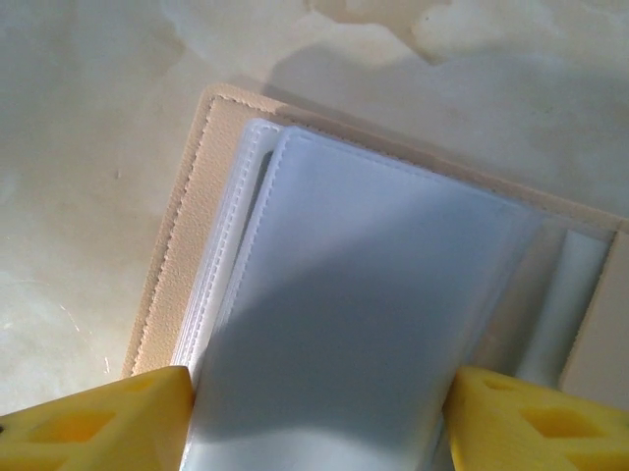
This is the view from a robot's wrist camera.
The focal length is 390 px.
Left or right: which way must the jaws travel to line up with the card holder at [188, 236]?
Aligning the TCP with the card holder at [188, 236] requires a shift to the left.

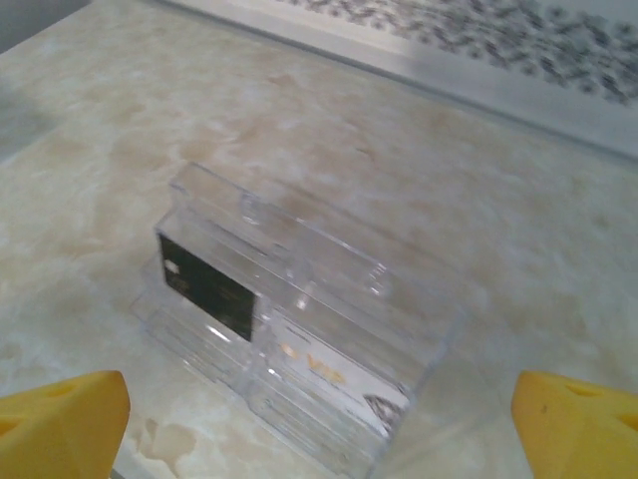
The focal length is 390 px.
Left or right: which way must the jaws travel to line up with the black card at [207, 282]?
Aligning the TCP with the black card at [207, 282] requires a shift to the left.

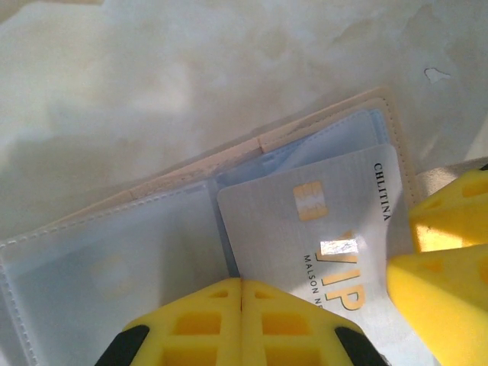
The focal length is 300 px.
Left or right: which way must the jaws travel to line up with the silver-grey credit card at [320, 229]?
Aligning the TCP with the silver-grey credit card at [320, 229] requires a shift to the right.

